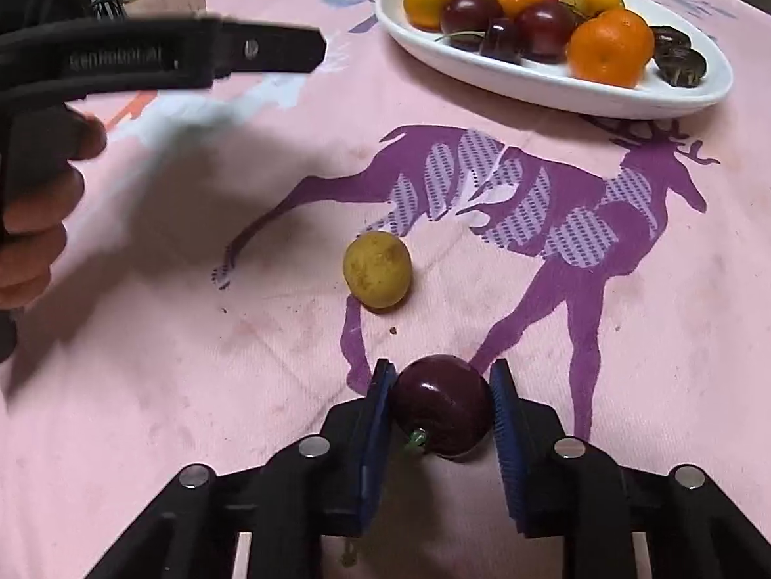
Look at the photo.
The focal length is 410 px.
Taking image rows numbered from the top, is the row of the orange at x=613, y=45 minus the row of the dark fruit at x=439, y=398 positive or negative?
negative

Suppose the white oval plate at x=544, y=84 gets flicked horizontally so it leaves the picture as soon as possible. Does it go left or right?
right

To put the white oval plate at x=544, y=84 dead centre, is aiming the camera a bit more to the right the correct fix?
yes

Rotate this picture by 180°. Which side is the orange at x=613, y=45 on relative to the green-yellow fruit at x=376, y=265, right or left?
left

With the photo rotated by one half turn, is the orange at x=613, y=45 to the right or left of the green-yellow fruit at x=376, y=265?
left

